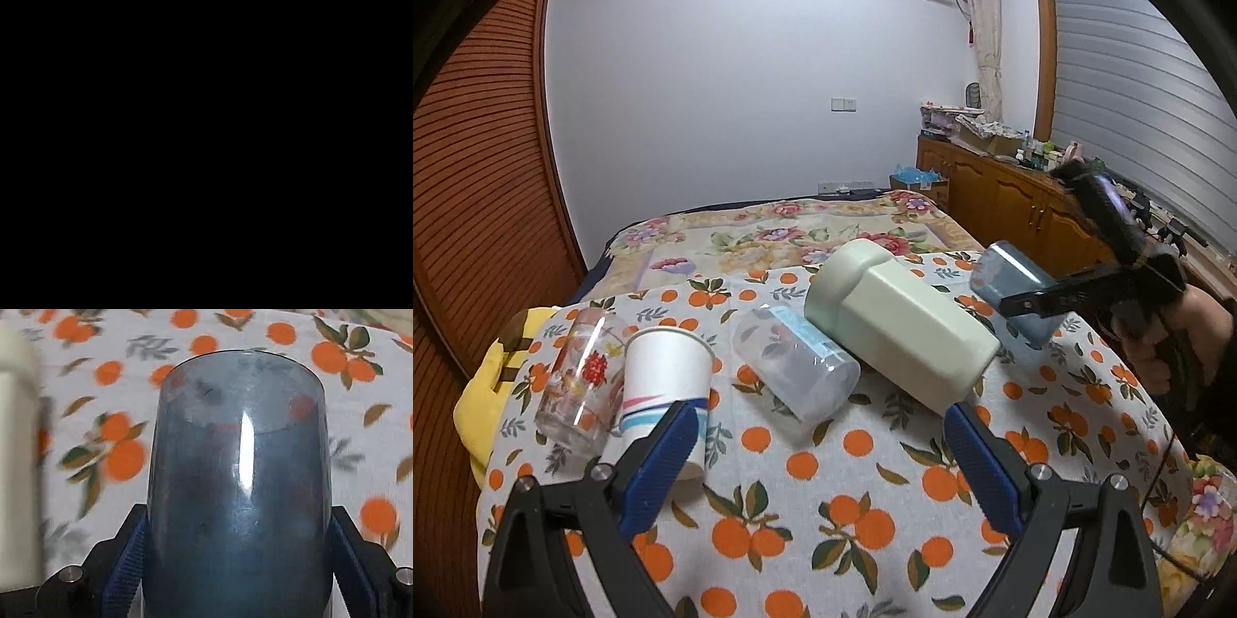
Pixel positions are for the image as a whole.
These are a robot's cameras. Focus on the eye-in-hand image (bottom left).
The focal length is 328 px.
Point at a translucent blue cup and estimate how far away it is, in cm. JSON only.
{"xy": [238, 513], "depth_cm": 8.7}
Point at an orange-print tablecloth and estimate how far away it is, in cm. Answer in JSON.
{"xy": [406, 455], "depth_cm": 16.8}
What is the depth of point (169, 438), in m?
0.103
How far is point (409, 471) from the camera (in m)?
0.162
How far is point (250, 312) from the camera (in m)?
0.227
